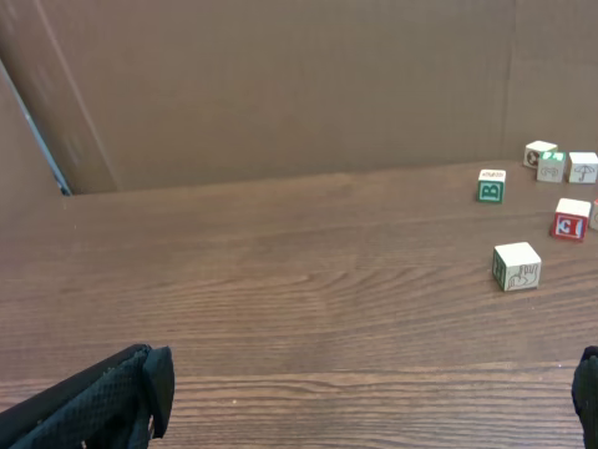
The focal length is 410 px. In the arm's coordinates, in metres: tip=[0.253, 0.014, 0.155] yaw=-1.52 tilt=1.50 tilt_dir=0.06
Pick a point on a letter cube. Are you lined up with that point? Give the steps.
Letter cube: pixel (571, 222)
Where the gripper would land if lowered straight down: below the picture
Offset right in the picture: about 0.198 m
Offset up in the picture: about 0.283 m
Picture right, in the arm's axes = (cos(yaw), sin(yaw)) = (cos(-1.52), sin(-1.52)) = (0.051, -0.999)
Picture up, in the arm's axes = (-sin(yaw), cos(yaw)) = (0.999, 0.051)
Move = offset right * picture right + offset up * picture up = 0.198 * (0.051, -0.999) + 0.283 * (0.999, 0.051) = (0.293, -0.183) m
Target = tip + move = (0.253, 0.014) + (0.293, -0.183) = (0.546, -0.169) m
Length of the move = sqrt(0.293^2 + (-0.183)^2) = 0.345 m
Lined up (within 0.02 m)? 0.345 >= 0.02, so no
